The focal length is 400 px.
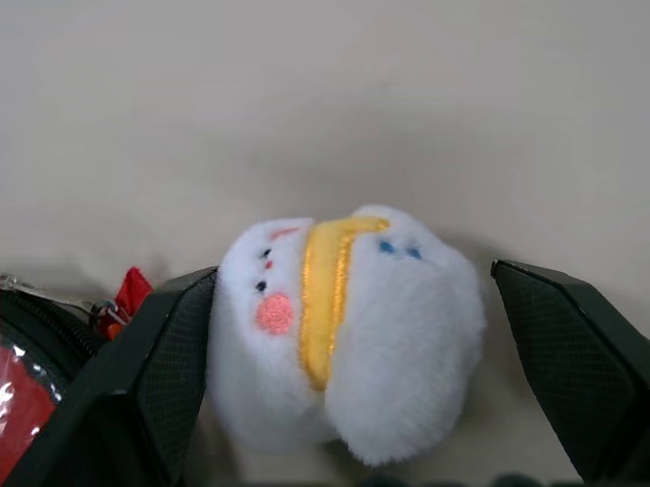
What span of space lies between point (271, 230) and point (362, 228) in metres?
0.02

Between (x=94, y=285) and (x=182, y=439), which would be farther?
(x=94, y=285)

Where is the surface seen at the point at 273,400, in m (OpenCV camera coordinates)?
(-0.009, 0.031, 0.079)

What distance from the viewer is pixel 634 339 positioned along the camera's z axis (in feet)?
0.21

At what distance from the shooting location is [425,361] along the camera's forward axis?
0.237ft

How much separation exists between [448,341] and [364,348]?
0.66 inches

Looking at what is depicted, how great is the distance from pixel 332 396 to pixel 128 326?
0.128ft

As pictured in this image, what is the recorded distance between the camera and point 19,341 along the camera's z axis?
99mm

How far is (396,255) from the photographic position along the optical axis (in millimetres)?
81

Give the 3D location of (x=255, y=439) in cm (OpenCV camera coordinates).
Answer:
(-1.4, 4.2, 8.4)

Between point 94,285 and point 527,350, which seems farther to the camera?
point 94,285

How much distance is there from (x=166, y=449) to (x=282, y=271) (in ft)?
0.13

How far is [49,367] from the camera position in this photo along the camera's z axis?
9.7cm

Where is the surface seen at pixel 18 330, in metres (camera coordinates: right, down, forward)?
(-0.076, 0.022, 0.099)

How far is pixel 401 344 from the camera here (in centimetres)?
7.2

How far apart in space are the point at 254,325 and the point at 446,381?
0.04 metres

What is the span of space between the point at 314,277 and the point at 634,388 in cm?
5.7

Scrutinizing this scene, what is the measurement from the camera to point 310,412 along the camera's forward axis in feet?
0.26

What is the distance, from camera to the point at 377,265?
80 mm

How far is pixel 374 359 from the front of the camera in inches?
2.82
